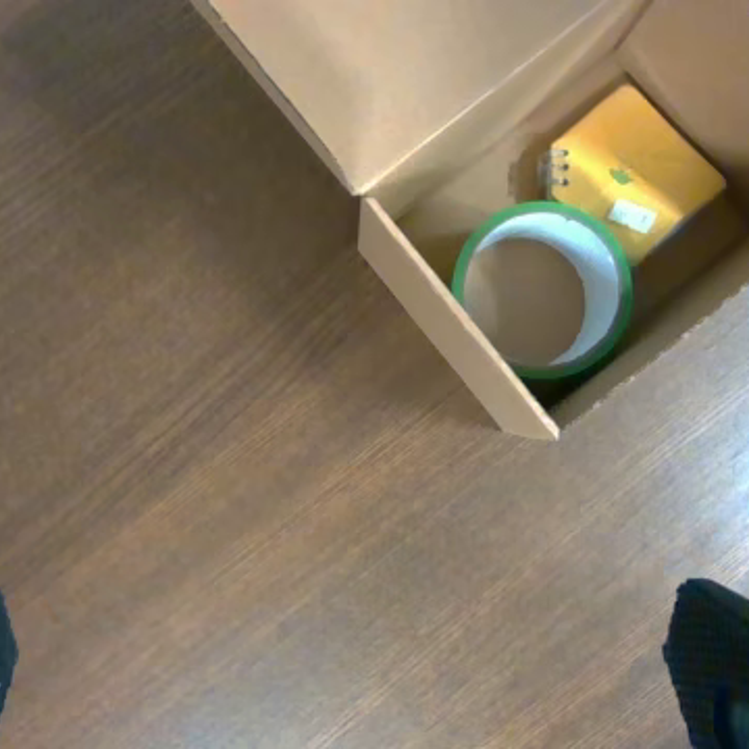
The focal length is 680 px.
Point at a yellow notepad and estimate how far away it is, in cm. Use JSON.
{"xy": [631, 175], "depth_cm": 36.0}
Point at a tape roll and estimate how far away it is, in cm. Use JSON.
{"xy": [548, 221], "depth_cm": 34.8}
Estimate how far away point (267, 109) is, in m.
0.395
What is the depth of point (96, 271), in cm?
39.3
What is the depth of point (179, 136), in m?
0.395
